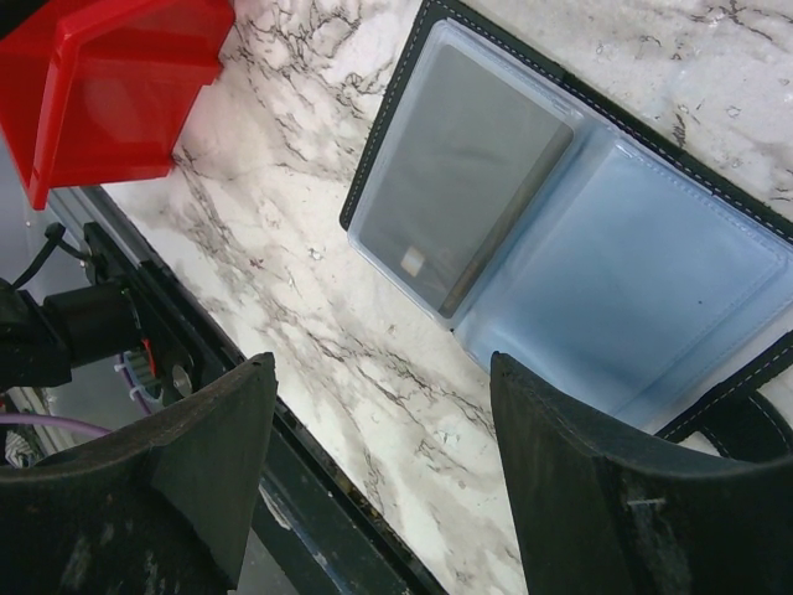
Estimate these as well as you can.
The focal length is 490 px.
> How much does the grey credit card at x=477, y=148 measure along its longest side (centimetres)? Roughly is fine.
about 8 cm
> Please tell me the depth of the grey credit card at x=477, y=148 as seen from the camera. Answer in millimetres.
about 163 mm
